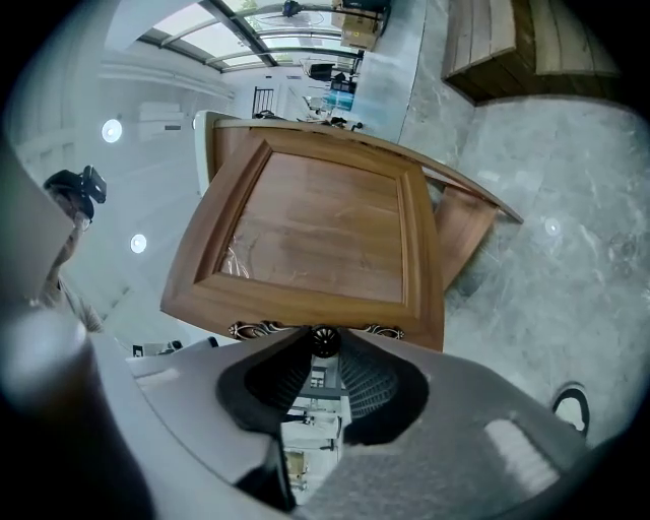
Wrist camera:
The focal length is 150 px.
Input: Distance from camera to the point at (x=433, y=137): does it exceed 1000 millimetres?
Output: No
